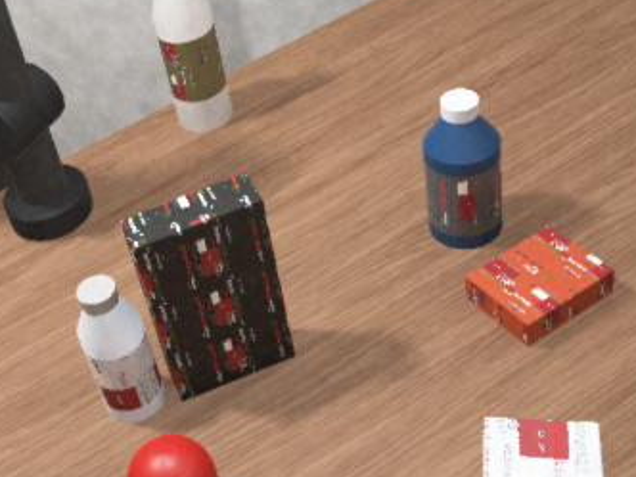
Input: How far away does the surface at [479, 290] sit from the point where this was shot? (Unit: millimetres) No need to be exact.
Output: 879 millimeters
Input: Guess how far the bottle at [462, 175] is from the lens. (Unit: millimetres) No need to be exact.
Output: 889 millimeters
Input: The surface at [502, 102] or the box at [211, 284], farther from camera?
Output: The surface at [502, 102]
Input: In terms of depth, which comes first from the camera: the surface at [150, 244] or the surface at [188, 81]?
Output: The surface at [150, 244]
